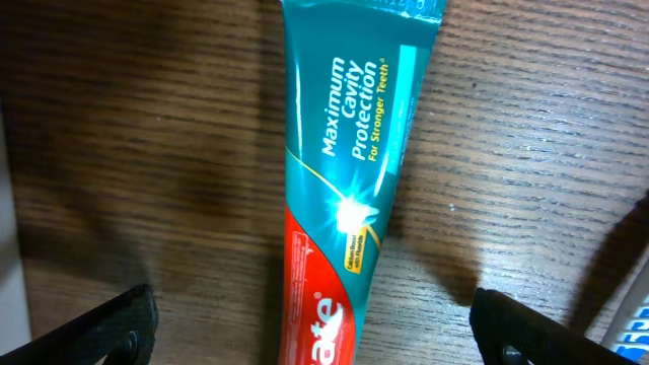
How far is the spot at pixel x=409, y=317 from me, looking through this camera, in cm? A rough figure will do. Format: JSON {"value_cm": 10}
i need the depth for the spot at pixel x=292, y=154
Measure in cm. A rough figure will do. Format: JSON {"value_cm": 7}
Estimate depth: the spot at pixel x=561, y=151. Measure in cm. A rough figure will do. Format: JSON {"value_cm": 8}
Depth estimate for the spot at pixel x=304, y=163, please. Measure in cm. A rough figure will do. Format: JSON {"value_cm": 7}
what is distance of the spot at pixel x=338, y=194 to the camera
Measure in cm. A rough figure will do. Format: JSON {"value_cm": 7}
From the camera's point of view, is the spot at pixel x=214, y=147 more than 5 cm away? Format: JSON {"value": true}
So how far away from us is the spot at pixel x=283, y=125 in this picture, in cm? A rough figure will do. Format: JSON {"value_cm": 8}
